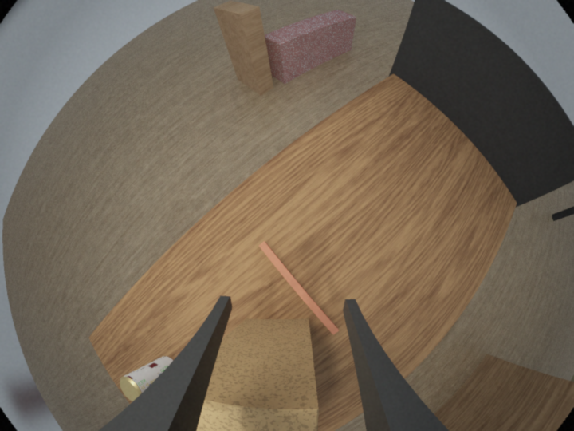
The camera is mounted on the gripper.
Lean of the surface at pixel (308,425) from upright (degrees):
90
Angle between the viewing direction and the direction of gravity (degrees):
15
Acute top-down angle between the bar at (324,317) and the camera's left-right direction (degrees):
51
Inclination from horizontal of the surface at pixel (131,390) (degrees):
1
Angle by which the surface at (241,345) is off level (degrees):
90
